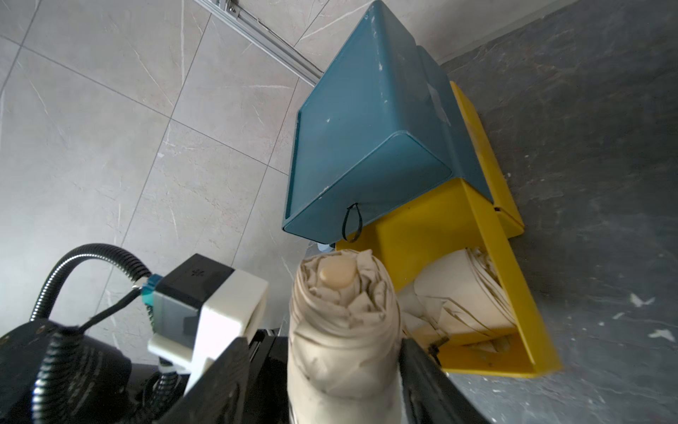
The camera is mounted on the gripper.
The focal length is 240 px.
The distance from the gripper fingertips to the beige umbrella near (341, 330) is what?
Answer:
0.017 m
